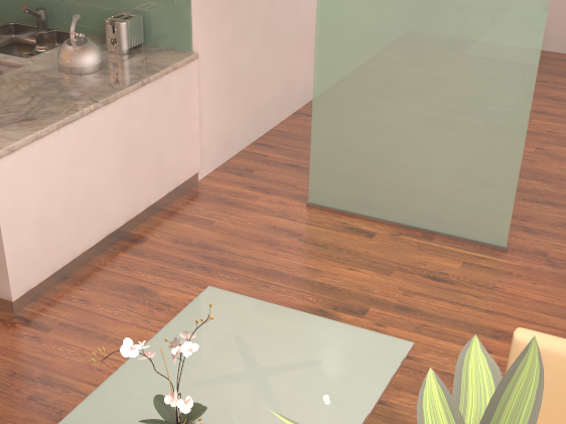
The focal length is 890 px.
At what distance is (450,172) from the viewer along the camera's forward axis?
5.33 m

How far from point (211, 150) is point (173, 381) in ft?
10.6

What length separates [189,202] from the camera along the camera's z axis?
19.3ft

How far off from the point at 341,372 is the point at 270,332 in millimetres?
373

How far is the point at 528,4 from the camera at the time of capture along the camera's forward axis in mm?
4777

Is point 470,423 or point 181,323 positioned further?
point 181,323

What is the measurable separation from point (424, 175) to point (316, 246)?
779 millimetres

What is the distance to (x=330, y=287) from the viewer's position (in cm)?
494

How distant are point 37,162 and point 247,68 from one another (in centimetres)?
234

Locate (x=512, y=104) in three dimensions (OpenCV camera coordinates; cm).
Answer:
(127, -59, 501)

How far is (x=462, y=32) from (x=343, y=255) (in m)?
1.41

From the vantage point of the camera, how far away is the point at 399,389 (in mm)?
4119

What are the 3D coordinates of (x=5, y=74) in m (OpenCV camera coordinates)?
(-1.61, -0.79, 5.28)

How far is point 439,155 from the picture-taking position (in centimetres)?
532

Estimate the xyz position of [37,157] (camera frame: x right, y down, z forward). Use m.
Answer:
(-1.23, -0.27, 4.53)

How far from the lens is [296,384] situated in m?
3.23

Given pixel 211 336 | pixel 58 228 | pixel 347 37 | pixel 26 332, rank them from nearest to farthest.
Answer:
pixel 211 336 < pixel 26 332 < pixel 58 228 < pixel 347 37

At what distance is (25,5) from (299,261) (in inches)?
97.8

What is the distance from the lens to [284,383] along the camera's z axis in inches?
127

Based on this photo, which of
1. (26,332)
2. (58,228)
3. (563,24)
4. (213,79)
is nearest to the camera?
(26,332)

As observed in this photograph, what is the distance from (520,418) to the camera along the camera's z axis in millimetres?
919

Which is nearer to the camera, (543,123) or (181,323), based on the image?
(181,323)

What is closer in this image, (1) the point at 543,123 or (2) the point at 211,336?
(2) the point at 211,336
